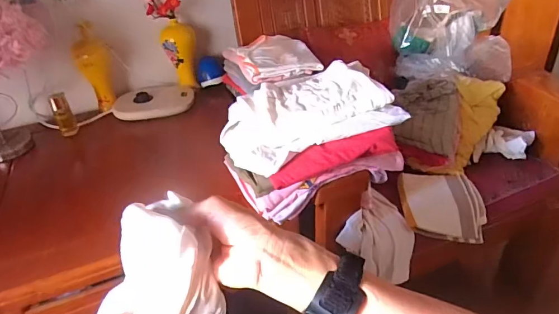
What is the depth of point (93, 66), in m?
1.08
